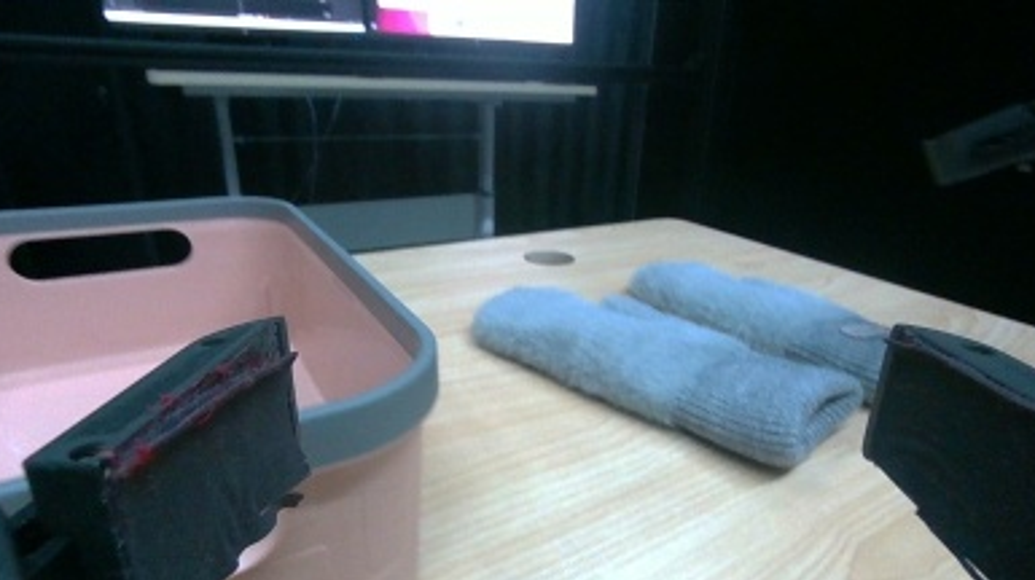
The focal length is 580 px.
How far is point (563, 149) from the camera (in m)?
2.03
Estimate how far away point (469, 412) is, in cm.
30.6
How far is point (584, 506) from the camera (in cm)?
24.1
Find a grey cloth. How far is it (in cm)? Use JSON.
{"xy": [762, 404], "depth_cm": 26.6}
